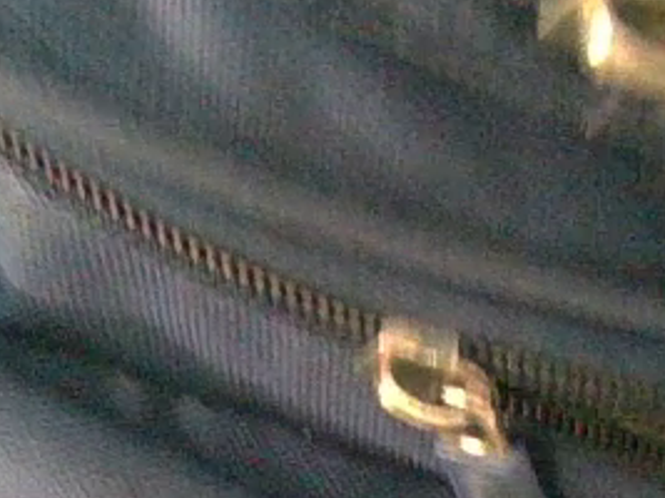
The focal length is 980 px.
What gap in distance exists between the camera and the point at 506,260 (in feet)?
0.301

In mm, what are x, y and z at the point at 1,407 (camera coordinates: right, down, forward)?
(-34, 17, 102)

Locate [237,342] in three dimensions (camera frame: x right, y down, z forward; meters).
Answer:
(-0.010, 0.010, 0.100)

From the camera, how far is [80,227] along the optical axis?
9.4cm

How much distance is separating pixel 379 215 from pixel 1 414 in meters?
0.045

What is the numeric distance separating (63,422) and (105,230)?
2.3 centimetres

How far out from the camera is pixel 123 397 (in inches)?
4.17

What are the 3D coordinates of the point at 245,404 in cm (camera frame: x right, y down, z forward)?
(-0.9, 1.7, 10.6)

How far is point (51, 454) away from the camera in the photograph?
0.102 meters

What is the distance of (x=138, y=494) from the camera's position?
102mm

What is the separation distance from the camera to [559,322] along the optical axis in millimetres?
94

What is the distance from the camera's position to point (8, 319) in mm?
104

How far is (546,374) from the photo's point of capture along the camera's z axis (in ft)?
0.318

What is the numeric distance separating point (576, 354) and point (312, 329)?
0.026 m

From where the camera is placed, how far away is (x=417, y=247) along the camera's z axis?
91 millimetres
